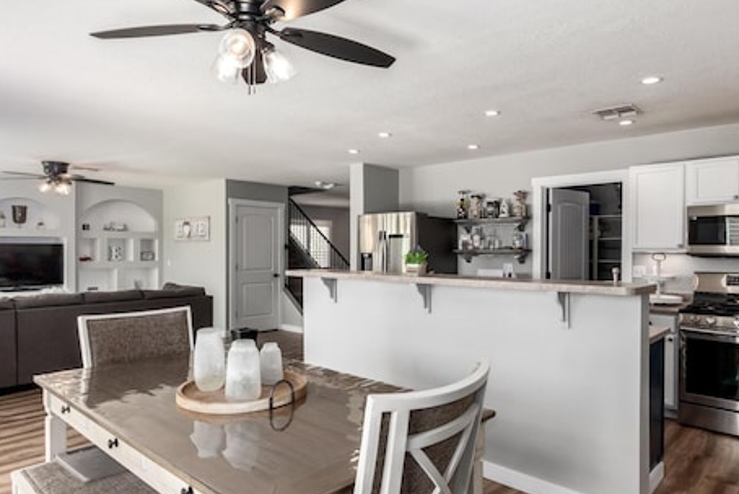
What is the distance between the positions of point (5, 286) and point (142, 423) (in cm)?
743

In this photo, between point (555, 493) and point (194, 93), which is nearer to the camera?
point (555, 493)

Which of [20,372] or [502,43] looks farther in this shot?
[20,372]

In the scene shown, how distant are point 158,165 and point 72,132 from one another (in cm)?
184

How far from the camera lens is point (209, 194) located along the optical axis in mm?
8016

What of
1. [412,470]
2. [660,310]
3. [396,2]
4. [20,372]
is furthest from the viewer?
[20,372]

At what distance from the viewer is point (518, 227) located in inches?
218

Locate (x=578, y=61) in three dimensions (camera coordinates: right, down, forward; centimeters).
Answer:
(119, -105, 282)

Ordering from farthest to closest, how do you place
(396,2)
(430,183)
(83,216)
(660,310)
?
(83,216) > (430,183) > (660,310) > (396,2)

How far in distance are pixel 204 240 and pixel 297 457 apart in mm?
7205

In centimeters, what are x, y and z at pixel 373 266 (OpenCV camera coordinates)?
(6, 24, 609)

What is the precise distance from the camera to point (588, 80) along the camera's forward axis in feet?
10.3

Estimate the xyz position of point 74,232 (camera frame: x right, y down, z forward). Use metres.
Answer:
(-4.64, -0.23, 8.07)

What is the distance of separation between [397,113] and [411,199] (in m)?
2.74

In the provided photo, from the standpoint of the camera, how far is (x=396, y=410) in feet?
3.78

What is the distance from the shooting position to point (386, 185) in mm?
6549

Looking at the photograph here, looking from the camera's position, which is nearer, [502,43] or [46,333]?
[502,43]

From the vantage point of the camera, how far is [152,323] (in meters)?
2.70

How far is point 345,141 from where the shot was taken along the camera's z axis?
4.97m

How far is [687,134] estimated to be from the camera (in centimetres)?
438

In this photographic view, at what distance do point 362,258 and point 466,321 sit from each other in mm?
3367

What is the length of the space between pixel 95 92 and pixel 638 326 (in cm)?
360

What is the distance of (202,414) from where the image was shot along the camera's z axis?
1705 mm
